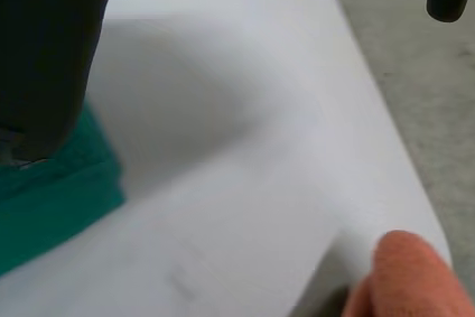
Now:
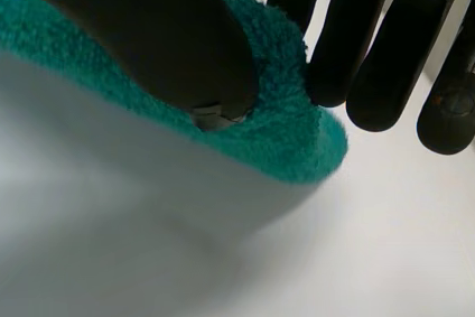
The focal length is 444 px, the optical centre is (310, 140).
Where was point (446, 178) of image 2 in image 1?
out of view
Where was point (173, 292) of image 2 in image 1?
out of view
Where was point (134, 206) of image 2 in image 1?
out of view
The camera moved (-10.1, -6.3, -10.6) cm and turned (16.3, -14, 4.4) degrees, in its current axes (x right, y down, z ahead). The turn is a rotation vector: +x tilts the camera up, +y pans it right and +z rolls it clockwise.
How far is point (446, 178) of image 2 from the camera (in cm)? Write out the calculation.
In image 1: out of view, so can't triangulate
Estimated depth ≈ 48.6 cm
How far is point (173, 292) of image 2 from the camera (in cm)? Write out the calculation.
In image 1: out of view, so can't triangulate
Estimated depth ≈ 19.4 cm
